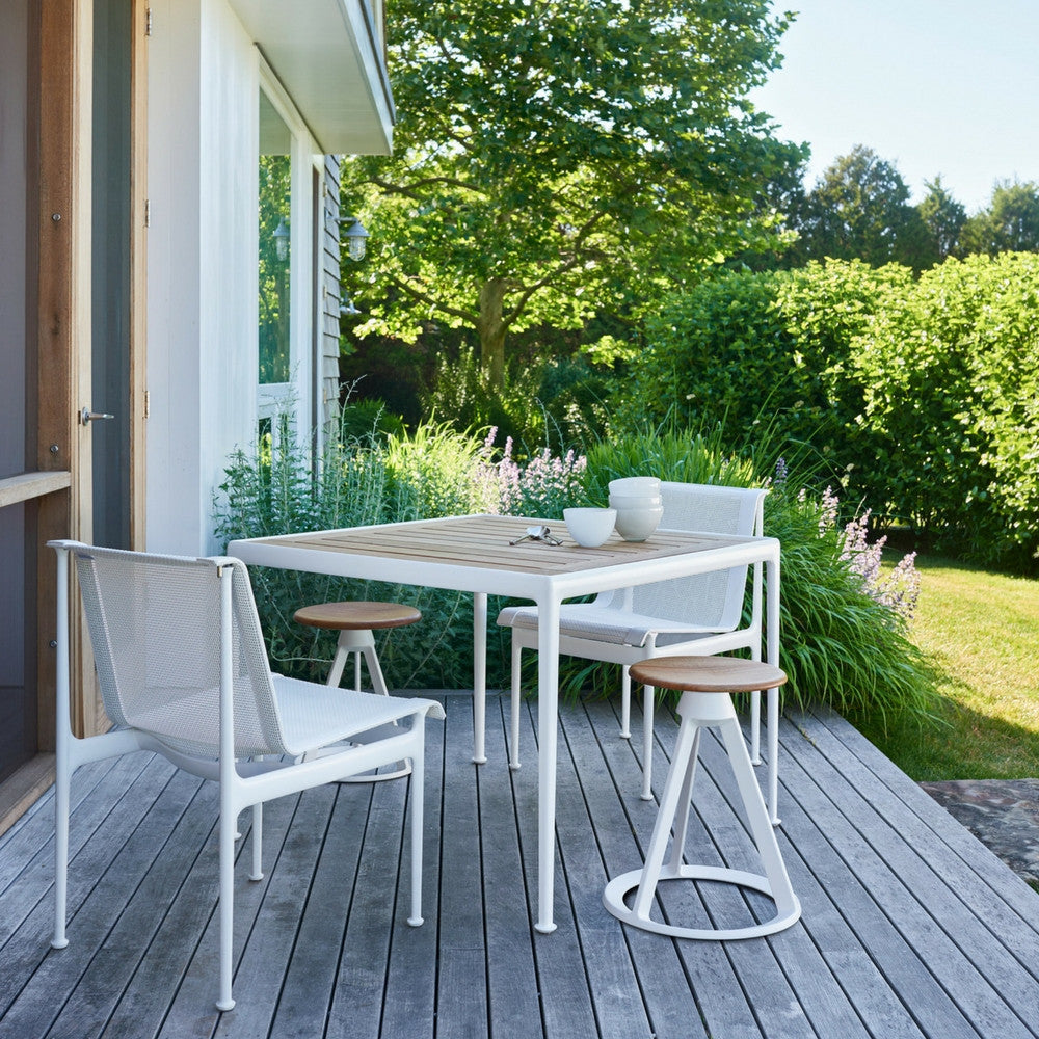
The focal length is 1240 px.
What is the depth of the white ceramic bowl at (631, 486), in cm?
319.7
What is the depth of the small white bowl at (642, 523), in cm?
318.6
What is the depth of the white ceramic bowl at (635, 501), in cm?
317.4
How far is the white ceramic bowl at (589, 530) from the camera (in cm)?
305.5
